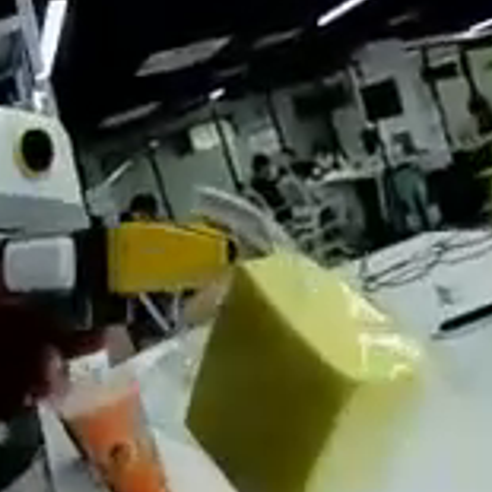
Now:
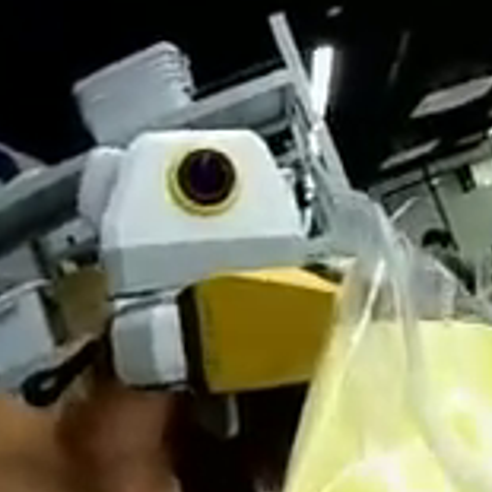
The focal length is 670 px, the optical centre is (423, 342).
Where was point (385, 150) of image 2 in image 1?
[106, 109]
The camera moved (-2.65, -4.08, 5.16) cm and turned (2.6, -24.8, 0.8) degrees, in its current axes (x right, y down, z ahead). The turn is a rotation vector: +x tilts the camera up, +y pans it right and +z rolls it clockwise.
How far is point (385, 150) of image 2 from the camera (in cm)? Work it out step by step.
In image 1: (106, 109)
Lens distortion: too large to triangulate
Depth by eye: about 608.2 cm
